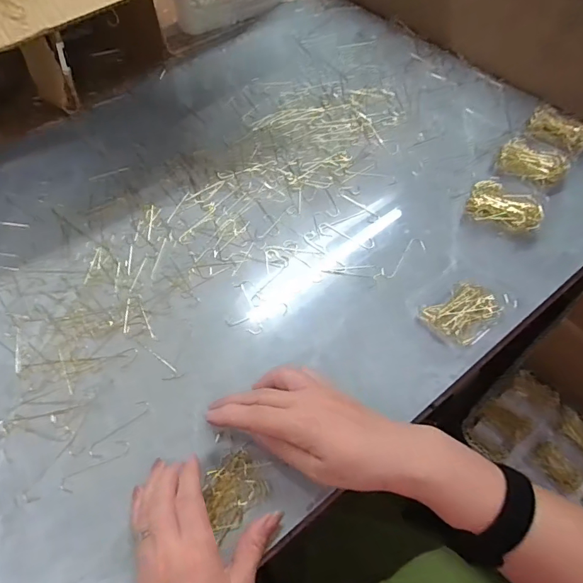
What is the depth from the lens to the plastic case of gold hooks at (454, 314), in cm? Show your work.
Edge pixels: (434, 334), (495, 296)
True size parallel to the image plane ≈ 6.8 cm
Size in the image = sqrt((495 - 434)^2 + (334 - 296)^2) = 72 px
Focal length ≈ 450 px
Depth = focal length * true size / size in the image = 450 * 6.8 / 72 = 42.5 cm
